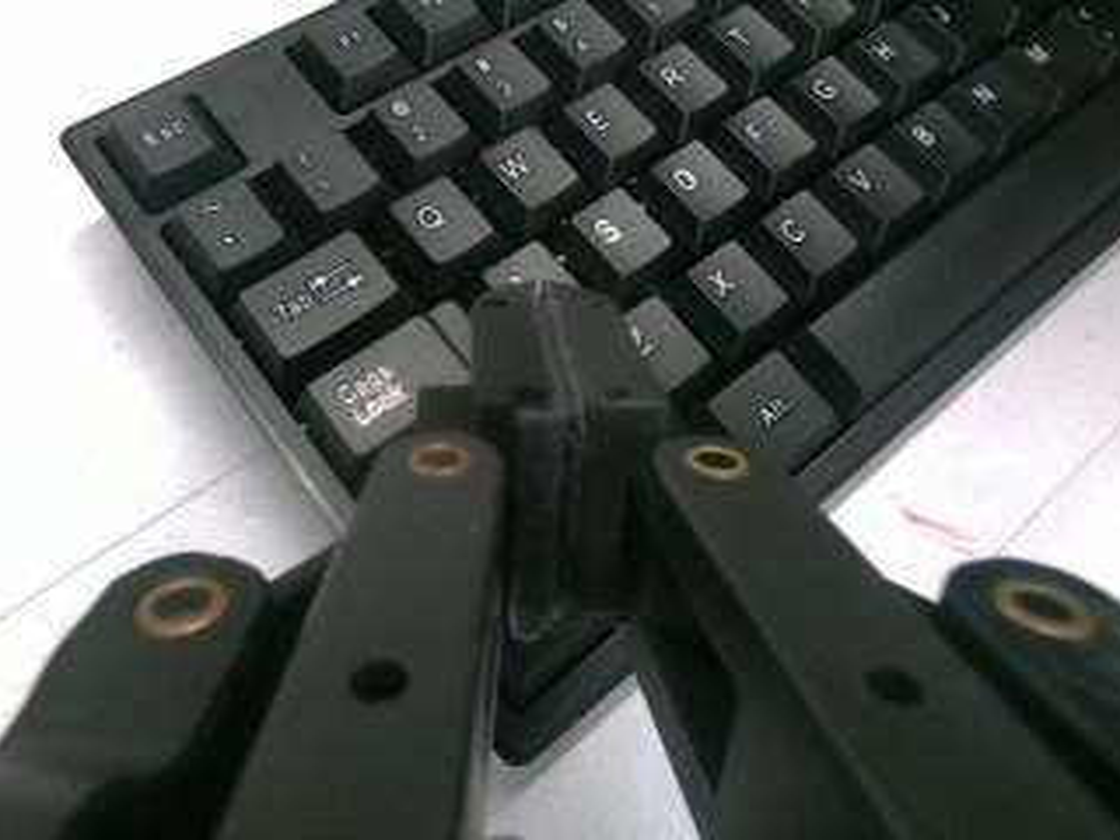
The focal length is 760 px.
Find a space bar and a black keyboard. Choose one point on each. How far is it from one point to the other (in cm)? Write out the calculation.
Space bar: pixel (883, 330), depth ~ 12.7 cm
Black keyboard: pixel (831, 176), depth ~ 13.7 cm
Offset across the image ~ 2.9 cm
Depth offset = 13.7 - 12.7 = 1.0 cm
Distance = sqrt(offset across the image**2 + depth offset**2) = sqrt(2.9**2 + 1.0**2) = 3.1 cm
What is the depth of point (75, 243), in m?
0.142
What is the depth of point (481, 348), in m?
0.092
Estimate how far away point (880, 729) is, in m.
0.049
